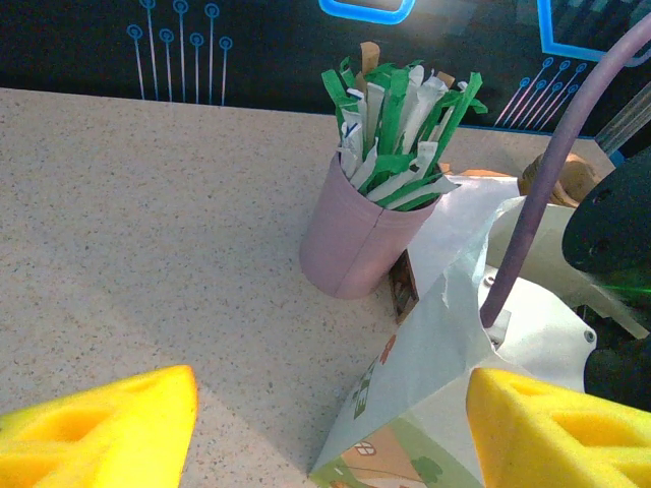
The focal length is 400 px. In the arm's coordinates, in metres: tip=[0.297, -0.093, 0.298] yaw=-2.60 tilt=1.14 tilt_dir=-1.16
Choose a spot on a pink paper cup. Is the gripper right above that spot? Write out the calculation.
Pink paper cup: at (351, 238)
Spot straight below the gripper: below the picture
Offset right in the picture ≈ 0.067 m
Offset up in the picture ≈ 0.192 m
Picture right, in the arm's axes = (cos(yaw), sin(yaw)) = (cos(-2.60), sin(-2.60)) = (-0.857, -0.516)
Picture up, in the arm's axes = (-sin(yaw), cos(yaw)) = (0.516, -0.857)
Move = offset right × picture right + offset up × picture up = 0.067 × (-0.857, -0.516) + 0.192 × (0.516, -0.857) = (0.042, -0.199) m
Target = tip + move = (0.297, -0.093) + (0.042, -0.199) = (0.339, -0.292) m
Length of the move = √(0.042² + (-0.199)²) = 0.203 m
Lined up (within 0.02 m)? 0.203 ≥ 0.02, so no
